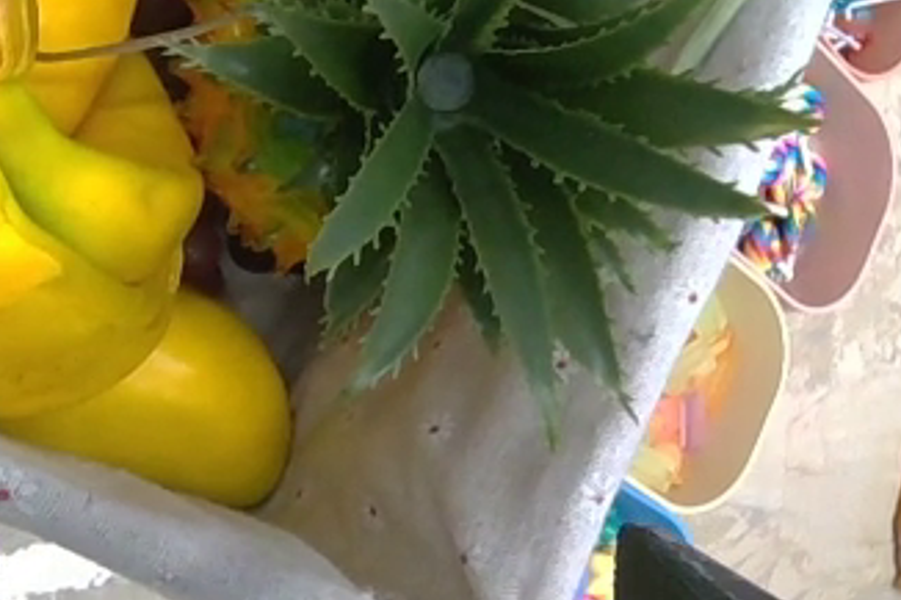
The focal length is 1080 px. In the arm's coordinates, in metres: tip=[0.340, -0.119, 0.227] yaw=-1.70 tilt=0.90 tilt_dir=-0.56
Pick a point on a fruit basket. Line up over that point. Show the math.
Fruit basket: pixel (59, 391)
Going straight down, the gripper lands at: (185, 494)
Offset right in the picture ≈ -0.014 m
Offset up in the picture ≈ 0.016 m
Picture right, in the arm's axes = (cos(yaw), sin(yaw)) = (cos(-1.70), sin(-1.70)) = (-0.129, -0.992)
Picture up, in the arm's axes = (-sin(yaw), cos(yaw)) = (0.992, -0.129)
Move = offset right × picture right + offset up × picture up = -0.014 × (-0.129, -0.992) + 0.016 × (0.992, -0.129) = (0.018, 0.012) m
Goal = tip + move = (0.340, -0.119) + (0.018, 0.012) = (0.358, -0.107) m
Distance to move = √(0.018² + 0.012²) = 0.022 m
Already lined up (within 0.02 m)? 0.022 ≥ 0.02, so no
